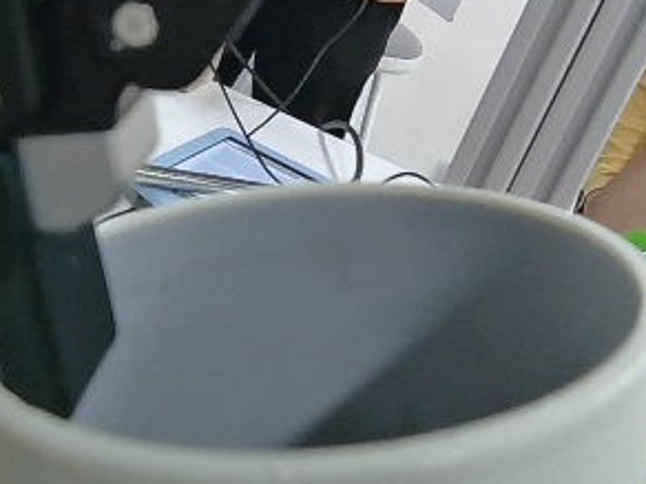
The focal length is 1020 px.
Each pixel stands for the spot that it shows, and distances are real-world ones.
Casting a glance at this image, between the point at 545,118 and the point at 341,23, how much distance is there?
3.590ft

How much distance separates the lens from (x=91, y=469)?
9.2cm

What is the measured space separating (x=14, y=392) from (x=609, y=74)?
15.84 inches

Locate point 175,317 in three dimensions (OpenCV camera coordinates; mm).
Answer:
(-22, 11, 157)

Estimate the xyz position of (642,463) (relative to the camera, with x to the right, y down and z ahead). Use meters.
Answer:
(0.033, 0.023, 0.109)

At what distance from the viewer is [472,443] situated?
0.091 m

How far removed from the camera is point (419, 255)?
0.157 m

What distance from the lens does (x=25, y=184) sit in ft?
0.375

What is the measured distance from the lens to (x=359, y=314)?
162 millimetres

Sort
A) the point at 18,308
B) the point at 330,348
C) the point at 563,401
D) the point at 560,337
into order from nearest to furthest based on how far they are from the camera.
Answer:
the point at 563,401
the point at 18,308
the point at 560,337
the point at 330,348

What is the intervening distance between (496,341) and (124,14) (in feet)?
0.256

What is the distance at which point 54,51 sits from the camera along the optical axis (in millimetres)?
106

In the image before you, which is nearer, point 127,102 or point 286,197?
point 127,102

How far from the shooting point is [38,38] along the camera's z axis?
105mm

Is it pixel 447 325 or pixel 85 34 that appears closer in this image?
pixel 85 34

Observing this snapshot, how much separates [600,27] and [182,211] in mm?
362

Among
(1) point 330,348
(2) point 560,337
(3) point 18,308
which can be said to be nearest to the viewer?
(3) point 18,308

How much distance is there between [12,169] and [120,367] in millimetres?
49

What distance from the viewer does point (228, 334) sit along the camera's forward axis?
0.525 feet

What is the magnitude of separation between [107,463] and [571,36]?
421 millimetres

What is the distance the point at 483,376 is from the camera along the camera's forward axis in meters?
0.156

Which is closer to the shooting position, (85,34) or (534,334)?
(85,34)

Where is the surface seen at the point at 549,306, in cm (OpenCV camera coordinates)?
(3.1, 0.9, 14.3)
